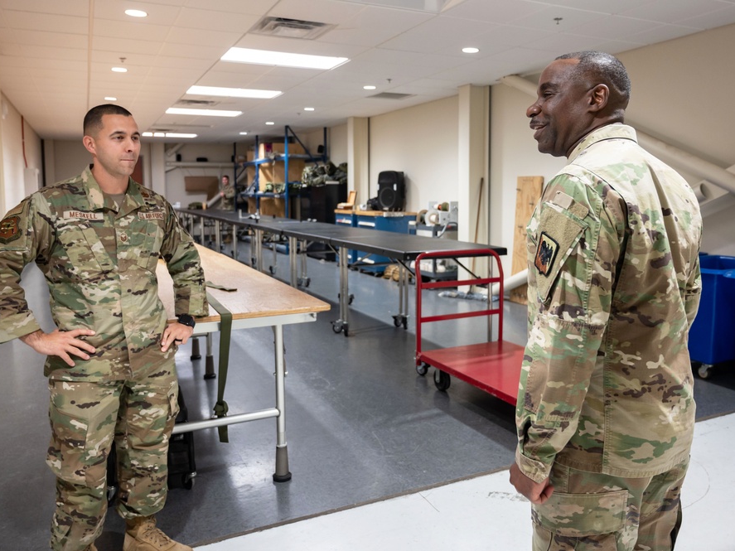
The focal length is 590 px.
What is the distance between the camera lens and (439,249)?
4.51 m

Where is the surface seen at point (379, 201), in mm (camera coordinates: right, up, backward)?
(191, 1230, -9830)

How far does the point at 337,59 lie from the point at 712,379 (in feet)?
14.6

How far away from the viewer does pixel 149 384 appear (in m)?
2.01

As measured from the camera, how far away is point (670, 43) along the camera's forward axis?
17.5ft

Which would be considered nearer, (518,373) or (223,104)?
(518,373)

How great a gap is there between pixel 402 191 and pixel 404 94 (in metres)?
1.78

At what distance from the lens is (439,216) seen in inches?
320

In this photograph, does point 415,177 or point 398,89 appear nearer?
point 398,89

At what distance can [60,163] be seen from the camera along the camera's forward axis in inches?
618

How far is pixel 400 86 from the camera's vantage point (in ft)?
25.0

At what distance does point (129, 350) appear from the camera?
193cm

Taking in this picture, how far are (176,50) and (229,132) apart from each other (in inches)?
321

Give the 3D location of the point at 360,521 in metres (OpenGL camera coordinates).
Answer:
(-0.03, -1.00, -2.39)

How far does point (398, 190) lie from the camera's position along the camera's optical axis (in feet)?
31.4

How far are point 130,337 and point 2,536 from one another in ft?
3.58

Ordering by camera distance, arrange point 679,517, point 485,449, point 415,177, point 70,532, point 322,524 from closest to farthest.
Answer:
1. point 679,517
2. point 70,532
3. point 322,524
4. point 485,449
5. point 415,177

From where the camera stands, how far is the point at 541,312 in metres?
1.18

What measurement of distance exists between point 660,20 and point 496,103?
2918 millimetres

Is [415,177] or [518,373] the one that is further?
[415,177]

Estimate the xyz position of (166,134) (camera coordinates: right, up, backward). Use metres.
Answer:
(-4.77, 3.34, -13.82)

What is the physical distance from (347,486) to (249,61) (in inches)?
188

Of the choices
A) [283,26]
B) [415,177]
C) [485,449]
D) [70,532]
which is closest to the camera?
[70,532]
